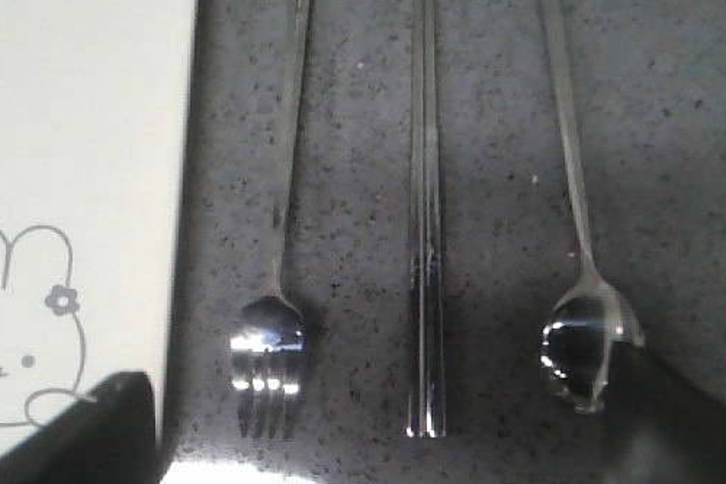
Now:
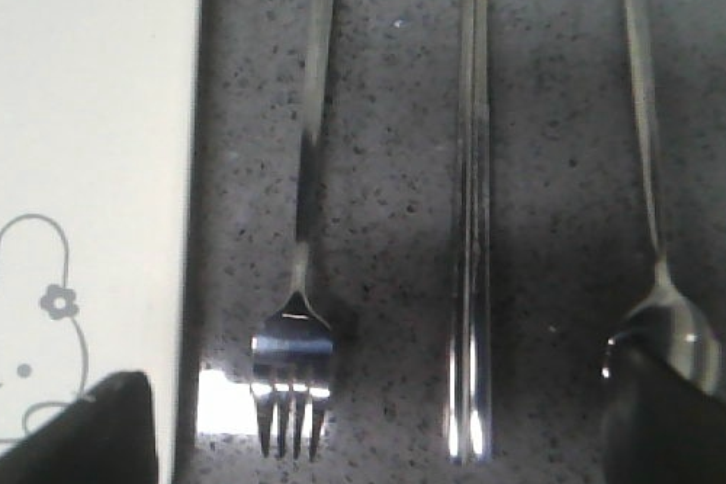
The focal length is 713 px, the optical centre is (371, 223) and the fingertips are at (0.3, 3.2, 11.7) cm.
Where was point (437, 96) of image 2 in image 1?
[394, 123]
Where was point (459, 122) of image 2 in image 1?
[413, 143]
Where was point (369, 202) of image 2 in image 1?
[336, 212]
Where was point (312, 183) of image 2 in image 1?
[287, 195]
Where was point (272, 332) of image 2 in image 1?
[250, 322]
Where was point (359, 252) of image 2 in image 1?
[327, 254]
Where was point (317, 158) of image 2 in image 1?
[291, 174]
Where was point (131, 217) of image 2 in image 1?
[128, 226]
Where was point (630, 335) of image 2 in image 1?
[567, 322]
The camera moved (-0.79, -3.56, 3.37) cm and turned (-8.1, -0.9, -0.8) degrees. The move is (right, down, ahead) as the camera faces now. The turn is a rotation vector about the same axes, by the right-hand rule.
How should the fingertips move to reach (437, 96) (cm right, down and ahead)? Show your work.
Same point in image 1: (394, 123)
Lens distortion: small
Without the rotation = (394, 123) rotated by (8.1, 0.9, 0.8) degrees = (408, 18)
Disparity in y = 18 - 96 = -78 px
Pixels from centre = 18 - 223 = -205 px
Depth = (focal length * move down - pixels from centre * move ahead) / disparity = (713 * (-3.56) - (-205) * 3.37) / (-78) = (-2538.28 - (-690.85)) / (-78) = -1847.43 / (-78) = 23.7 cm
Right of the camera = (x - centre x) * depth / focal length = (437 - 371) * 23.7 / 713 = 2.2 cm
Down from the camera = (y - centre y) * depth / focal length = (96 - 223) * 23.7 / 713 = -4.2 cm
From the fingertips = (right, down, depth) - fingertips = (2.2, -4.2, 23.7) - (0.3, 3.2, 11.7) = (1.9, -7.4, 12.0) cm
Would closing now pinch that exact spot? no
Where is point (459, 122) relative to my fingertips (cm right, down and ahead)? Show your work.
Same point in image 1: (413, 143)
Lens distortion: small
Without the rotation = (413, 143) rotated by (8.1, 0.9, 0.8) degrees = (427, 39)
Disparity in y = 39 - 122 = -83 px
Pixels from centre = 39 - 223 = -184 px
Depth = (focal length * move down - pixels from centre * move ahead) / disparity = (713 * (-3.56) - (-184) * 3.37) / (-83) = (-2538.28 - (-620.08)) / (-83) = -1918.2 / (-83) = 23.1 cm
Right of the camera = (x - centre x) * depth / focal length = (459 - 371) * 23.1 / 713 = 2.9 cm
Down from the camera = (y - centre y) * depth / focal length = (122 - 223) * 23.1 / 713 = -3.3 cm
From the fingertips = (right, down, depth) - fingertips = (2.9, -3.3, 23.1) - (0.3, 3.2, 11.7) = (2.6, -6.5, 11.4) cm
Would closing now pinch that exact spot? no
